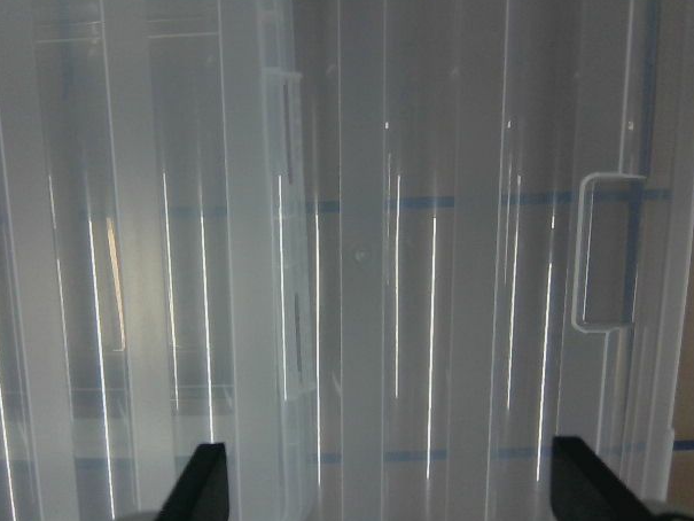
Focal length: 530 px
Input: Tell me how far into the scene the surface at (667, 372) sits, measured from the camera. I need it in mm. No need to be exact.
Output: Approx. 294 mm
Input: Along the viewing direction, how far away is the surface at (233, 497)? I need it in mm. No need to be exact.
Output: Approx. 320 mm
Input: depth from camera for the surface at (689, 327)
I need it in mm. No need to be exact.
Output: Approx. 486 mm
